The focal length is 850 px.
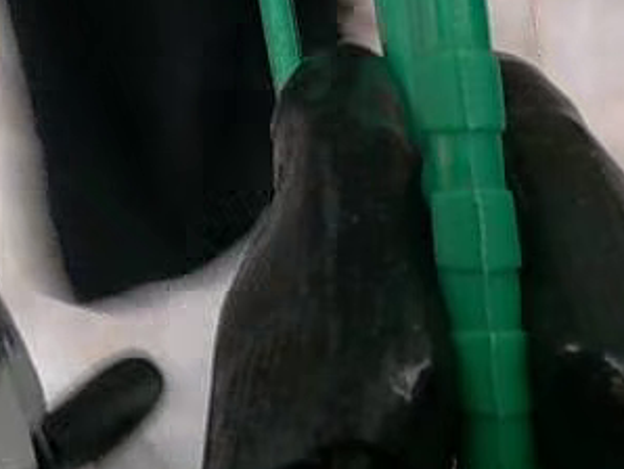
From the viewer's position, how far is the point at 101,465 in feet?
2.528

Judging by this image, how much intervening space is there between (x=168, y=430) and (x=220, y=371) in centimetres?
73.4

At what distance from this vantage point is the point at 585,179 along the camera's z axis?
0.066 metres

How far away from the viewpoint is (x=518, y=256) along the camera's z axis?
6.2cm

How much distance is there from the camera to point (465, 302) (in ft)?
0.199

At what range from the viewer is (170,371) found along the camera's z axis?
80.2 cm

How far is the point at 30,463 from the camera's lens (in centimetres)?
68.7

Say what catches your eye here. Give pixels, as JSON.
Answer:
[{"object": "green hanger", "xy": [453, 118]}]

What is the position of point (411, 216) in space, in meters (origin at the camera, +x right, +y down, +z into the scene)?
(0.008, -0.001, 0.063)

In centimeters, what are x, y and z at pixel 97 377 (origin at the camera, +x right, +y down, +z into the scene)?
(-18.9, 12.6, 77.5)

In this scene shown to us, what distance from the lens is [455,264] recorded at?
6.1 centimetres

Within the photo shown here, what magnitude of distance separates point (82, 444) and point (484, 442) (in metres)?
0.733

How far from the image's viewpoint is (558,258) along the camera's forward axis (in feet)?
0.200
